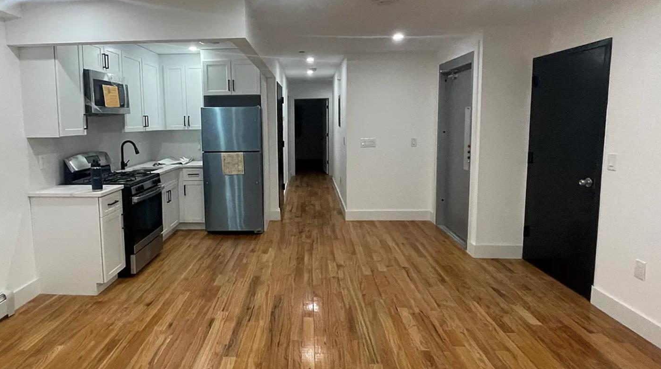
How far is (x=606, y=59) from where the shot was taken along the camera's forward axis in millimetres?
2978

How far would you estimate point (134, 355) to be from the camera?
7.36 ft

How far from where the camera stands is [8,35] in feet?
8.46

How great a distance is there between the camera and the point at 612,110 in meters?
2.95

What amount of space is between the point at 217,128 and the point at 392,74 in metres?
2.44

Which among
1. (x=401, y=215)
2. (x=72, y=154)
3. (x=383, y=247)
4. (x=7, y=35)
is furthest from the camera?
(x=401, y=215)

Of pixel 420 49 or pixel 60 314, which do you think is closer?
pixel 60 314

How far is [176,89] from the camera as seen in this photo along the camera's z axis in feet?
15.8

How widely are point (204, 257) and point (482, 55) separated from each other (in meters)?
3.45

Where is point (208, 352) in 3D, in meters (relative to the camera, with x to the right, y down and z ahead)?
(-0.77, 1.03, 2.32)

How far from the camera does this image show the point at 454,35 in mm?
4042

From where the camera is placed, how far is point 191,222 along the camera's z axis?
4.85 meters

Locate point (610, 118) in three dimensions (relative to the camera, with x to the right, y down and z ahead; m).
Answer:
(1.97, -0.49, 2.98)

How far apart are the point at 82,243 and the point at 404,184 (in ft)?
13.0

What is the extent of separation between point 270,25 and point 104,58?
1.76m

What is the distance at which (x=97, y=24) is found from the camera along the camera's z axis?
2.61m

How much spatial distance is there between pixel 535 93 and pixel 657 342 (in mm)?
2136

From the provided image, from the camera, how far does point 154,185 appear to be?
380cm

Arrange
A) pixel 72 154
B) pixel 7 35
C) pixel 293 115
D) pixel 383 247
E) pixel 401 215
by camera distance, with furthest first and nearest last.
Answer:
pixel 293 115
pixel 401 215
pixel 383 247
pixel 72 154
pixel 7 35

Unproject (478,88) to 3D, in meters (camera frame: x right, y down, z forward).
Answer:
(1.43, -0.97, 3.92)

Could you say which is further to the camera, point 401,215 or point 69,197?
point 401,215

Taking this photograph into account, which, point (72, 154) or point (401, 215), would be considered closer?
point (72, 154)

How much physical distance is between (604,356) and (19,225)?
13.5 ft
